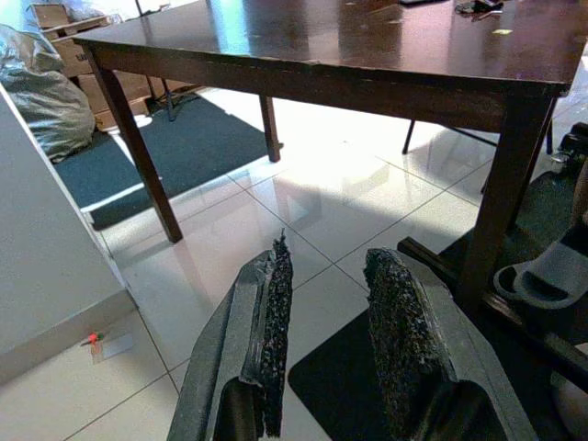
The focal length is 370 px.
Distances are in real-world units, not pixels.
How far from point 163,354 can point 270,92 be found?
2.313 feet

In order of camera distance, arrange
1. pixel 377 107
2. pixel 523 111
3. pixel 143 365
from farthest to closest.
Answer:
1. pixel 143 365
2. pixel 377 107
3. pixel 523 111

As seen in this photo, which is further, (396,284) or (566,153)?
(566,153)

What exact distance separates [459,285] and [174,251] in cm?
88.9

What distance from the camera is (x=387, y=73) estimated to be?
47.5 cm

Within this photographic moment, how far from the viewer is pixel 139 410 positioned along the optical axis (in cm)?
84.2

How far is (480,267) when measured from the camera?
1.893 ft

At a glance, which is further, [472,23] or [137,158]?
[137,158]

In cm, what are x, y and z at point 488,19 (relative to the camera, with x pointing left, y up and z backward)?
(-31.1, 33.0, -60.5)

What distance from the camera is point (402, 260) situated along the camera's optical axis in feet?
0.302

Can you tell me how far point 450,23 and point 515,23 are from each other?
0.096m

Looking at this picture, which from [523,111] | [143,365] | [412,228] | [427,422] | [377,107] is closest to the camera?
[427,422]

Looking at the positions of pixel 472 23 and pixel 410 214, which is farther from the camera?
pixel 410 214

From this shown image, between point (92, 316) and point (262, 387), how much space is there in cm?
108.8

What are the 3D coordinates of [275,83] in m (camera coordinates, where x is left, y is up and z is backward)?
(0.038, 0.223, -0.601)

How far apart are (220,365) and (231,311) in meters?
0.013

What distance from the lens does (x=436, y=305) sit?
0.078m

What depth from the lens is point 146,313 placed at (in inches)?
40.62

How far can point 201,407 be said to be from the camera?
0.063 metres

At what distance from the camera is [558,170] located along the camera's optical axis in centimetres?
122.3

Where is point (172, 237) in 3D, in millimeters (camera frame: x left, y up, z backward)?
(417, -58, -1216)

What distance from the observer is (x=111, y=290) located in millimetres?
984

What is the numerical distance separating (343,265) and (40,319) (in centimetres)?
79.6
